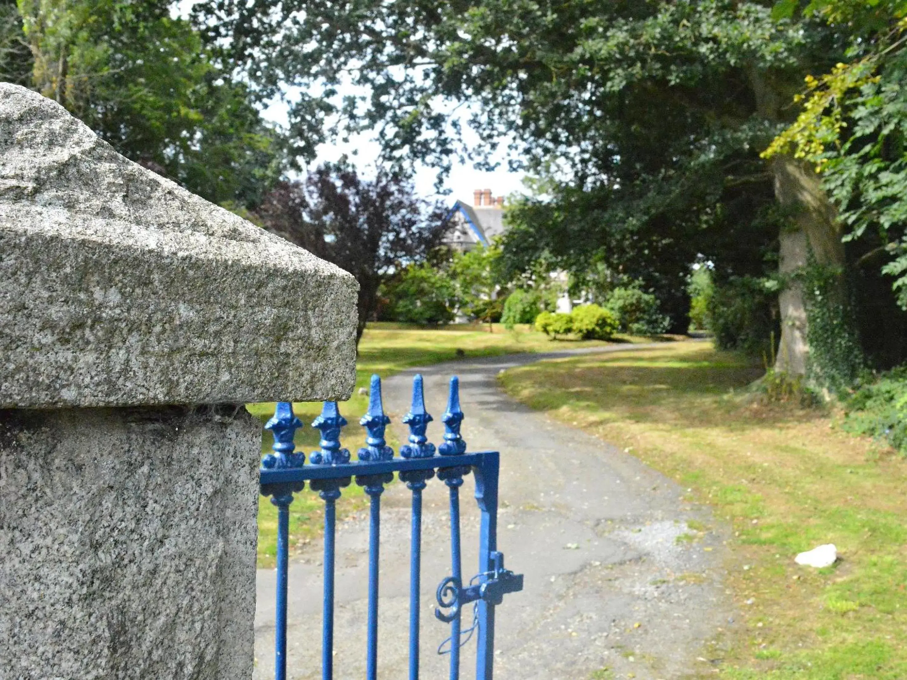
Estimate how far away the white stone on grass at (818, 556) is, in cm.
653.9
